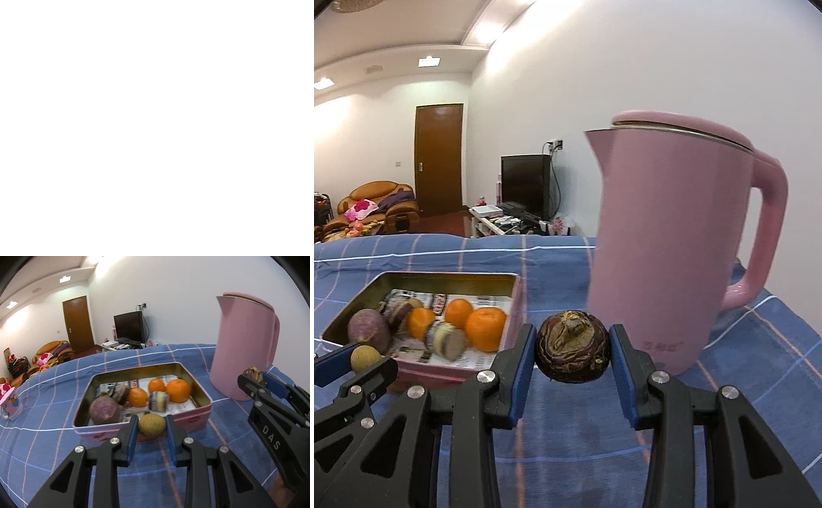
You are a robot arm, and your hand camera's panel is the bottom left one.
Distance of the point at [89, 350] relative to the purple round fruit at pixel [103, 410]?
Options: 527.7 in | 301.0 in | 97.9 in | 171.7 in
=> 171.7 in
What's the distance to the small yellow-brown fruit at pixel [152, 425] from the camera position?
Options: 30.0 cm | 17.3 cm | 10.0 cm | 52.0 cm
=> 10.0 cm
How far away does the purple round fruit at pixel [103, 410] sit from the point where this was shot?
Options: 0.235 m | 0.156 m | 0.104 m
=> 0.156 m
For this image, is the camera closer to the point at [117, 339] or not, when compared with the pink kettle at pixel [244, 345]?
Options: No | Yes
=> No
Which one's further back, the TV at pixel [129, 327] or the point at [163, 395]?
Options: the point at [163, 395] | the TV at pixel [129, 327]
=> the TV at pixel [129, 327]
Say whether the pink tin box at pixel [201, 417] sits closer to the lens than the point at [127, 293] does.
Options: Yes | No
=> Yes
